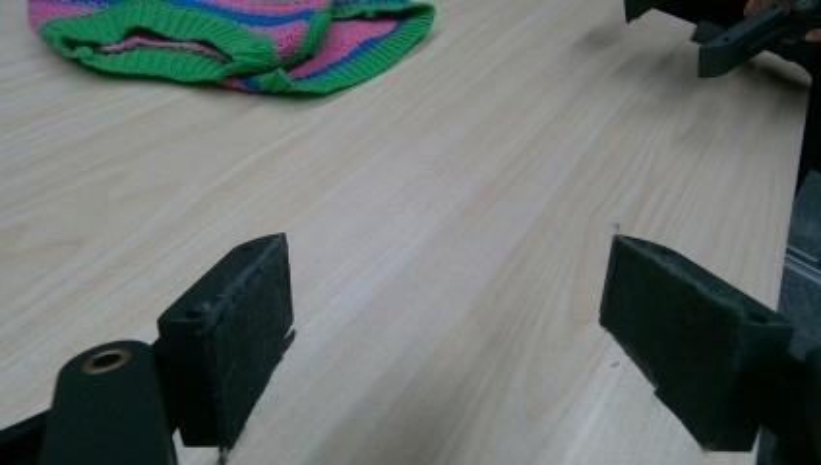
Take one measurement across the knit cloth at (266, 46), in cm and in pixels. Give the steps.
Physical span: about 19.7 cm
Edges: (53, 46), (411, 46)
Span in pixels = 411 - 53 = 358 px
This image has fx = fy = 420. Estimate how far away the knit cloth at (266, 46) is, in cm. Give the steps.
Depth = focal length * physical span / span in pixels = 420 * 19.7 / 358 = 23.1 cm
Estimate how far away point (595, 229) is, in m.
0.20
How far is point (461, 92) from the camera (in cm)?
25.5
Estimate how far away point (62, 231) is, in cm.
16.1
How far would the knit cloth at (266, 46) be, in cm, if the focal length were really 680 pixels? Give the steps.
Depth = focal length * physical span / span in pixels = 680 * 19.7 / 358 = 37.4 cm
